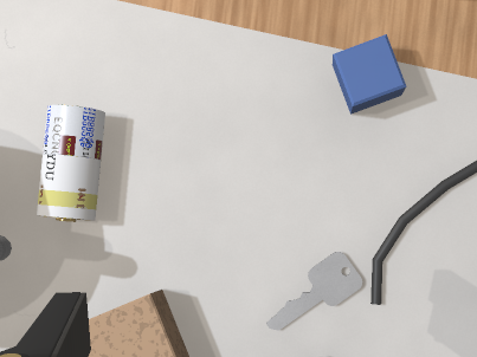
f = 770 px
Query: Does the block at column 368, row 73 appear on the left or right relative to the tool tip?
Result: right
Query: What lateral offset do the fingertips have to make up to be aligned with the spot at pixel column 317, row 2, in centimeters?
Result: right by 2.1
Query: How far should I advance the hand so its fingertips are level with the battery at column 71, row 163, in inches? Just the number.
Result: 7.1
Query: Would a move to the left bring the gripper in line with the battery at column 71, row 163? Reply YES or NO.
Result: YES.
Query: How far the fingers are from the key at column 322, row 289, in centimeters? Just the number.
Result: 18.8
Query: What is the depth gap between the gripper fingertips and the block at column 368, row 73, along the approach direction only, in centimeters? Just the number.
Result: 18.3
